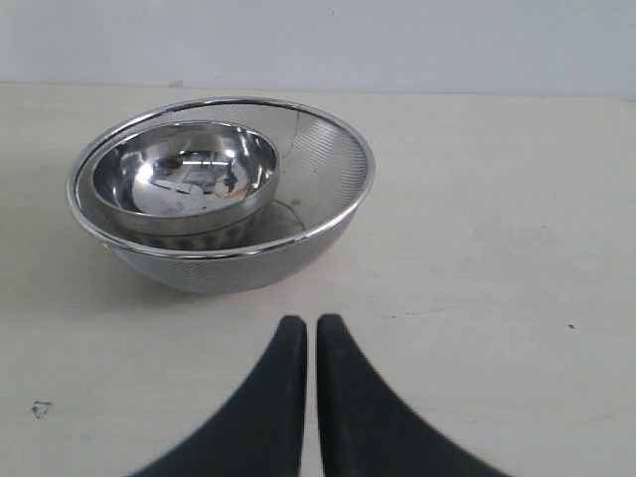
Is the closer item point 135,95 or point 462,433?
point 462,433

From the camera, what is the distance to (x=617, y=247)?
406 mm

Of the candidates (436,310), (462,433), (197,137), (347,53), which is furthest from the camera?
(347,53)

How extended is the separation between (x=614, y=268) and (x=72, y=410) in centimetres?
39.3

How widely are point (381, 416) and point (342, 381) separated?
0.48 inches

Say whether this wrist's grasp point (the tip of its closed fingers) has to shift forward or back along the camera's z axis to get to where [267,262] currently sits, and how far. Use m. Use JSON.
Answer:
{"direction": "forward", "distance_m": 0.177}

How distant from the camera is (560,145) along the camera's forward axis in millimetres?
546

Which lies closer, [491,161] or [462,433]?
[462,433]

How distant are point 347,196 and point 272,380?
0.298 metres

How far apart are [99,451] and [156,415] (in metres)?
0.033

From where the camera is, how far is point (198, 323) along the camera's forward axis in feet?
1.117

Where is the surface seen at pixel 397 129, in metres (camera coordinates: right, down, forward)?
(0.096, -0.105, 0.578)

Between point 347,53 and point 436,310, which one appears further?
point 347,53

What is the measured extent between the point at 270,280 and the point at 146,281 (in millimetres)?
111

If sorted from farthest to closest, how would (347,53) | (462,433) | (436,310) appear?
(347,53) > (436,310) > (462,433)

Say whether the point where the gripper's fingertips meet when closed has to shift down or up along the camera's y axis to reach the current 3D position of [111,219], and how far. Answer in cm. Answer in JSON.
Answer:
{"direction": "up", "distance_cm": 3.2}

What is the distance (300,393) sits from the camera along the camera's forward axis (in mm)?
84

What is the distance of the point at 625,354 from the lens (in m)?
0.319

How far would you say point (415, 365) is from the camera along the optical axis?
31.2 cm

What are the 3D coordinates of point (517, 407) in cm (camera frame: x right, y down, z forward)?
(11.7, 11.0, 28.8)

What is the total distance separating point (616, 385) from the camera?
0.984 ft

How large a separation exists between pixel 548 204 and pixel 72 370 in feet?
1.343

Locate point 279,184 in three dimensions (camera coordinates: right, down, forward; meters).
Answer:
(-0.034, -0.032, 0.455)

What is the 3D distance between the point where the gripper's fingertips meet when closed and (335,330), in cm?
1.5

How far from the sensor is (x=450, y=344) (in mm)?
326

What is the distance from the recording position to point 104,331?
33.5 cm

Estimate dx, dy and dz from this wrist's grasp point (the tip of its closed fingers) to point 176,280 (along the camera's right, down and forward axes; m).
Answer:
(-0.087, 0.007, 0.186)
